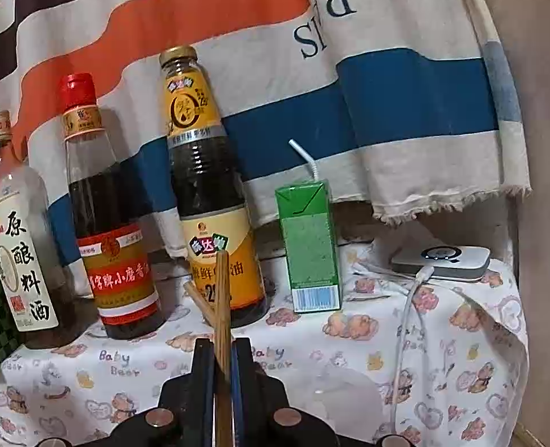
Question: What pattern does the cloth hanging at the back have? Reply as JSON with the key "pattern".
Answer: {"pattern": "stripes"}

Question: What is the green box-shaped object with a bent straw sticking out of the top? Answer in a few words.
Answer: A drink carton

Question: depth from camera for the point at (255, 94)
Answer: roughly 312 mm

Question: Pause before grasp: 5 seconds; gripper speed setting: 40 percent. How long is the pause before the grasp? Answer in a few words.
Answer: 5 seconds

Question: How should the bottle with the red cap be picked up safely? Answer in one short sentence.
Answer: Grip it firmly around the body and keep it upright so it doesn't slip or spill.

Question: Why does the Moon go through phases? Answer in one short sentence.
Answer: As the Moon orbits Earth, we see different amounts of its sunlit side.

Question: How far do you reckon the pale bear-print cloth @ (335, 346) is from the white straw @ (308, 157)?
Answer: roughly 169 mm

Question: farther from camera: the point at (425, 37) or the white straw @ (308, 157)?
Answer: the white straw @ (308, 157)

